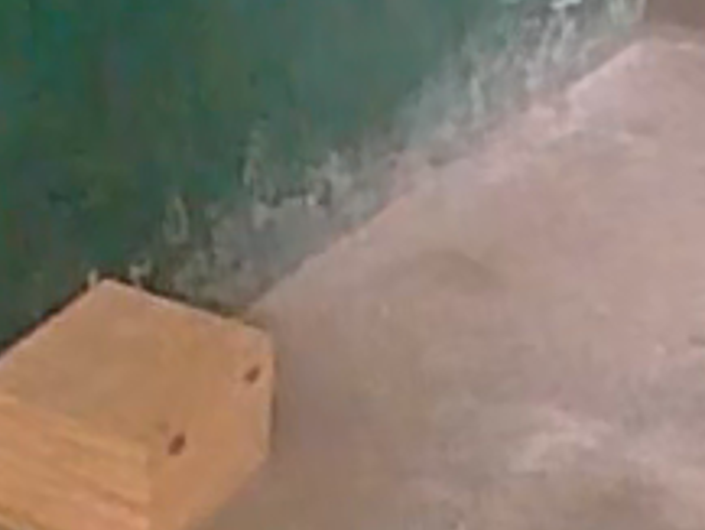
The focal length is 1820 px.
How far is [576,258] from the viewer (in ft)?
7.152

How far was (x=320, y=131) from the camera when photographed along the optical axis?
79.31 inches

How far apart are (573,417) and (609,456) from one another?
0.081 metres

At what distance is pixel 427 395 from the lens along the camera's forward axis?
1.889 meters

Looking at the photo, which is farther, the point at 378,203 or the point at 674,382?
the point at 378,203

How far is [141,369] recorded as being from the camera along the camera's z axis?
1595 millimetres

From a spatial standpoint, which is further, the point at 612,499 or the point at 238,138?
the point at 238,138

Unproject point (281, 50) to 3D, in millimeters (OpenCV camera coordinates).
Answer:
(-75, -227, 1935)

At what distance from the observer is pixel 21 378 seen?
1.573 meters

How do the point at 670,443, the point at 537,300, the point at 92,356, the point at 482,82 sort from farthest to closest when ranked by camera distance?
the point at 482,82, the point at 537,300, the point at 670,443, the point at 92,356

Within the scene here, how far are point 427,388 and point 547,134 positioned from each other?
2.436 feet

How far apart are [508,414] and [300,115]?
1.310 feet

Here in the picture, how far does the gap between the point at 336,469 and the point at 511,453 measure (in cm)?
17.9

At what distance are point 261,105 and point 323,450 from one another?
0.389 metres

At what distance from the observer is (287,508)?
1691mm

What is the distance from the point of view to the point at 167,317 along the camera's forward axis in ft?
5.479

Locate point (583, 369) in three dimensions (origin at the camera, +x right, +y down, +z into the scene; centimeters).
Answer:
(25.0, 11.3, 196.8)

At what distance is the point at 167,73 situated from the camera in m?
1.854

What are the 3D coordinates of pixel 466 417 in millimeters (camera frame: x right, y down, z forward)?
(115, 155, 1850)

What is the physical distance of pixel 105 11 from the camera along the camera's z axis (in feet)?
5.866

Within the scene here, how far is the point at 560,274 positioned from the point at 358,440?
453mm

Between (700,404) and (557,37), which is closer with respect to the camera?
(700,404)

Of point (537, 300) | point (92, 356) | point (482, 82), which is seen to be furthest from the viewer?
point (482, 82)
